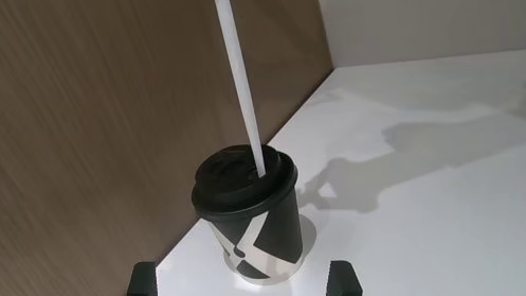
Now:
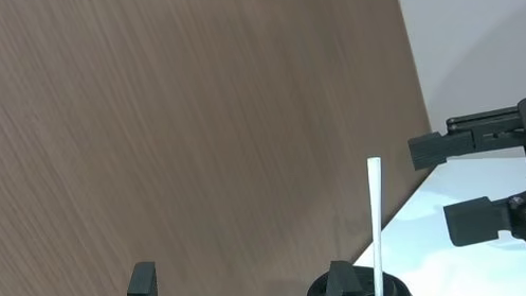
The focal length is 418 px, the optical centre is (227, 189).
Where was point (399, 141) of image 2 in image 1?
[295, 44]
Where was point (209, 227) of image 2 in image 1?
[93, 115]
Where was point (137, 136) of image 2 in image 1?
out of view
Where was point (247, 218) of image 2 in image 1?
[136, 108]
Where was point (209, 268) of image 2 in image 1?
[96, 159]
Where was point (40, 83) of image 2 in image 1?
out of view
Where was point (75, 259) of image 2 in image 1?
out of view
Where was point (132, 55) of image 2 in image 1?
out of view
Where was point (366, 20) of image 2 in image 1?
out of view
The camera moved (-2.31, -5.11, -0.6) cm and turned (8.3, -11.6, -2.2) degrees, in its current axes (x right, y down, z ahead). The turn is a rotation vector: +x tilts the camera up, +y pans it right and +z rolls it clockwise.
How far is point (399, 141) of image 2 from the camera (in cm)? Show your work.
Match in image 1: (295, 44)
Lens distortion: small
Without the rotation = (295, 44) rotated by (-8.3, 11.6, 2.2) degrees = (386, 107)
Disparity in y = 107 − 141 = -34 px
Pixels from centre = 107 − 189 = -82 px
Depth = (focal length × move down − pixels from centre × move ahead) / disparity = (418 × (-5.11) − (-82) × (-0.6)) / (-34) = (-2135.98 − 49.2) / (-34) = -2185.18 / (-34) = 64.3 cm
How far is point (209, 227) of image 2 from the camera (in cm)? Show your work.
Match in image 1: (93, 115)
Lens distortion: small
Without the rotation = (93, 115) rotated by (-8.3, 11.6, 2.2) degrees = (185, 175)
Disparity in y = 175 − 227 = -52 px
Pixels from centre = 175 − 189 = -14 px
Depth = (focal length × move down − pixels from centre × move ahead) / disparity = (418 × (-5.11) − (-14) × (-0.6)) / (-52) = (-2135.98 − 8.4) / (-52) = -2144.38 / (-52) = 41.2 cm
